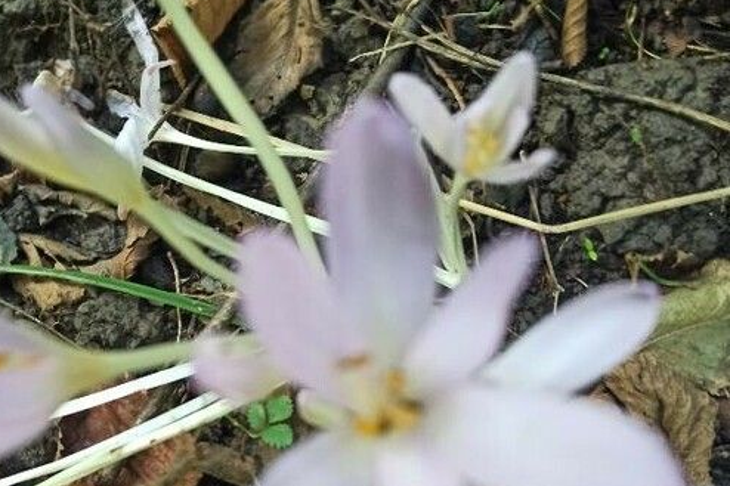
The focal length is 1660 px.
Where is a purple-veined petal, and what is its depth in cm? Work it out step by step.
Location: (379, 225)
Endpoints: (367, 101), (393, 358)
Size in the image = sqrt((393 - 367)^2 + (358 - 101)^2) = 258 px
Physical size: about 4.6 cm
Distance = focal length * physical size / size in the image = 1660 * 4.6 / 258 = 29.6 cm
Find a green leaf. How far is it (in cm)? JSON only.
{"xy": [104, 285], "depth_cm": 50.6}
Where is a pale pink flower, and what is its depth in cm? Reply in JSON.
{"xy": [414, 401], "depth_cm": 30.2}
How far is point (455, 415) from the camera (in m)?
0.296
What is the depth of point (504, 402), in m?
0.290
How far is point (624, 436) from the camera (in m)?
0.279
